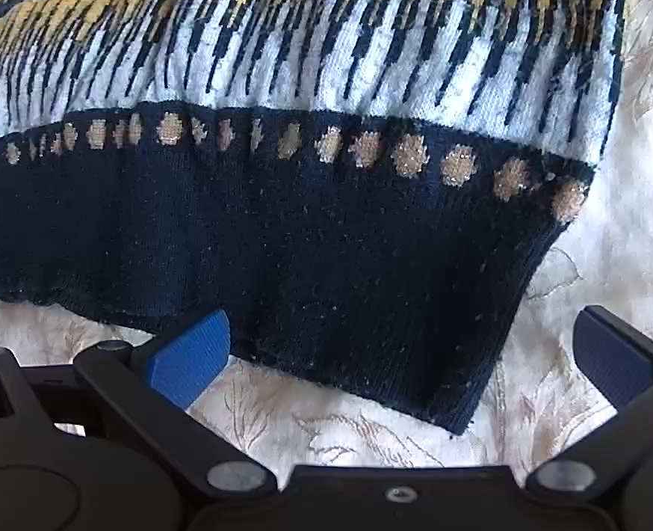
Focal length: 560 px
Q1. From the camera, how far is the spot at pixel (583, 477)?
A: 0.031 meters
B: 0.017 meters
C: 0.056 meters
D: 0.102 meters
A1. C

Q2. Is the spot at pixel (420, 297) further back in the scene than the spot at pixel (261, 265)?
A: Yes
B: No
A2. B

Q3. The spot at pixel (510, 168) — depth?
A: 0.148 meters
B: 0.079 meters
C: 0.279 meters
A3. A

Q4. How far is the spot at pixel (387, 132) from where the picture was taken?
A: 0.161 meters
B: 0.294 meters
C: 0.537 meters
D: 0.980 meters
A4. A

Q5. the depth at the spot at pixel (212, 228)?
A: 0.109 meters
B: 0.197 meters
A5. B

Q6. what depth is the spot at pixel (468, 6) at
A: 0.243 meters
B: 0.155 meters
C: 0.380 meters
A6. B

